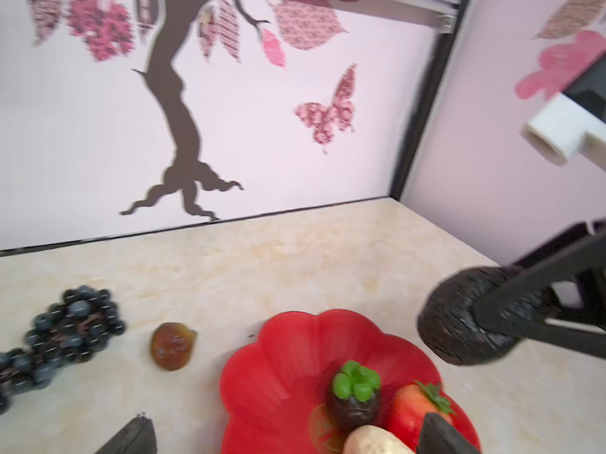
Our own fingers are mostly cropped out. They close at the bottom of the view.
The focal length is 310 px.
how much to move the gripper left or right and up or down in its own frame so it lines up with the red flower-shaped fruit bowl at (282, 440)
right by 0.1 cm and down by 20.9 cm
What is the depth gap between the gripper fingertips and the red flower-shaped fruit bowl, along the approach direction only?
14.1 cm
